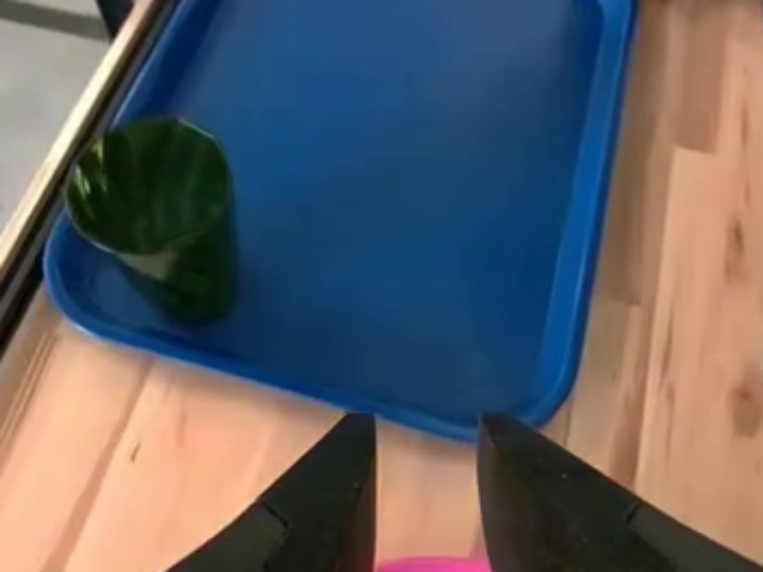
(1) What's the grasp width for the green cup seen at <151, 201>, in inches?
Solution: Approximately 4.2 in.
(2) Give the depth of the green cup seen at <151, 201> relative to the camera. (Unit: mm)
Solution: Around 420 mm.
